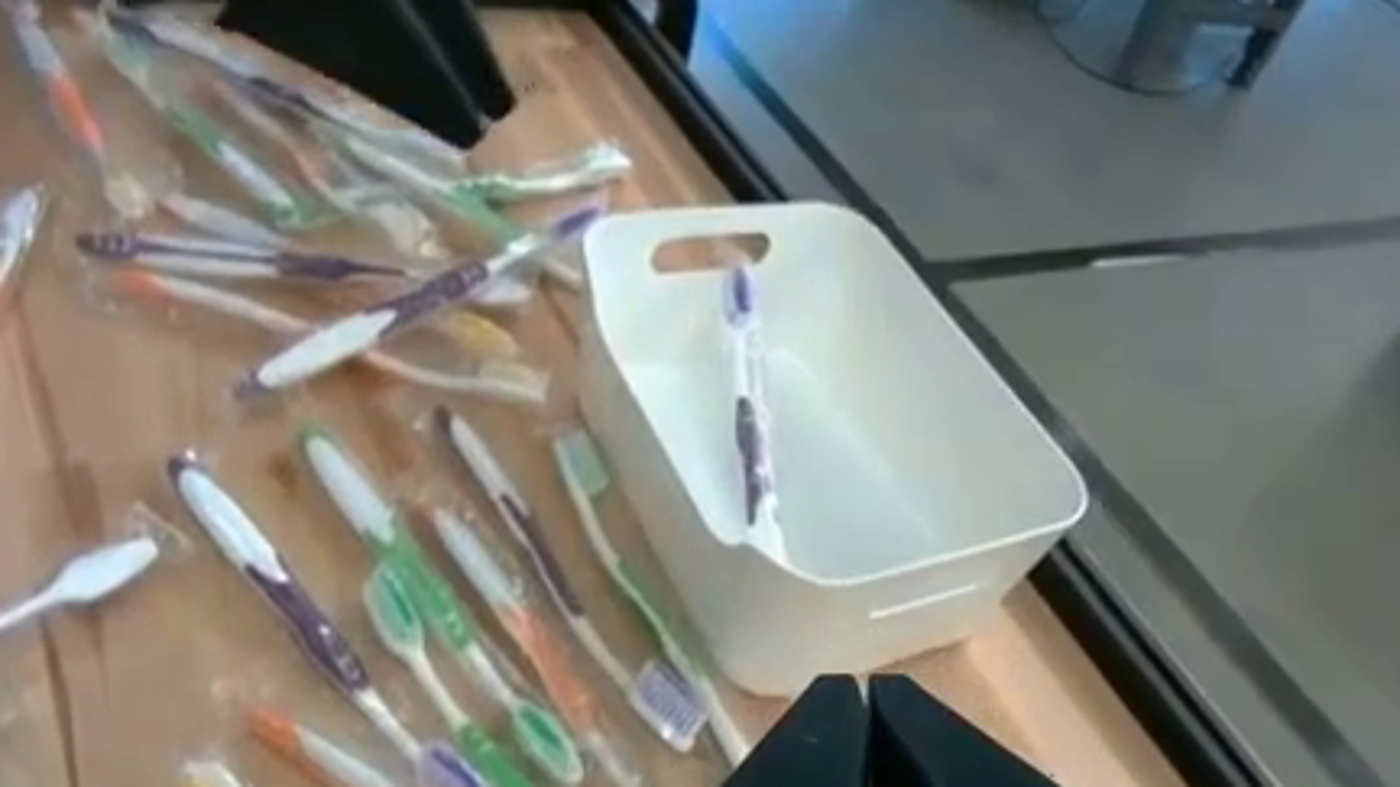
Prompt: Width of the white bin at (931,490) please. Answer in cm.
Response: about 15.0 centimeters

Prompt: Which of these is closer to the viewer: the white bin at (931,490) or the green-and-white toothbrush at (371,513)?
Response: the green-and-white toothbrush

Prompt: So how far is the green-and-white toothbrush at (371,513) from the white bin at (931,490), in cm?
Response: about 22.3 centimeters

